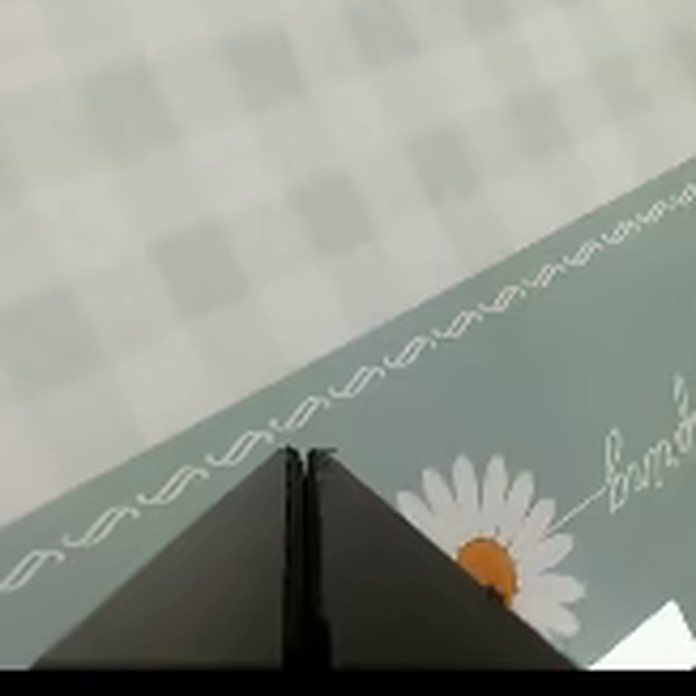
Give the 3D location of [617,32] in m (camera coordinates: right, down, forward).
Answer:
(0.160, -0.189, 0.613)

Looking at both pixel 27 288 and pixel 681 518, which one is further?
pixel 681 518

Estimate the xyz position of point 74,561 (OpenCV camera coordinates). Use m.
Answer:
(-0.105, 0.082, 0.391)

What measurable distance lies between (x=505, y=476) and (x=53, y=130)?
26.7 centimetres

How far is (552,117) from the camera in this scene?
1.878 ft

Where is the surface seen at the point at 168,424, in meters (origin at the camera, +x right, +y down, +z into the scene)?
(-0.074, 0.032, 0.422)

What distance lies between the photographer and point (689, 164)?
627mm

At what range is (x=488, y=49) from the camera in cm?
55.5

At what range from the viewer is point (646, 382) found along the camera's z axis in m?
0.57

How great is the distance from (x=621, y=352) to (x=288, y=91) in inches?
9.18

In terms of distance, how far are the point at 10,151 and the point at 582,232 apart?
0.31 m

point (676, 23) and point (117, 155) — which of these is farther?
point (676, 23)

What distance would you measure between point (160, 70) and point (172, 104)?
0.62 inches

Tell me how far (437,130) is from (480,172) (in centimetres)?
3.3

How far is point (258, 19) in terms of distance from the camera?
47.4 centimetres

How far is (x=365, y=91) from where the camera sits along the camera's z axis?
503 mm

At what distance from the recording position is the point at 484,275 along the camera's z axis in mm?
527

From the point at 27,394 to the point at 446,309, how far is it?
21.1 centimetres

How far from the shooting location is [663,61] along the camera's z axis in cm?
63.1

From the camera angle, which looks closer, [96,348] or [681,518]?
[96,348]

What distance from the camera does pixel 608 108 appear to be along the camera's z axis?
0.60 metres
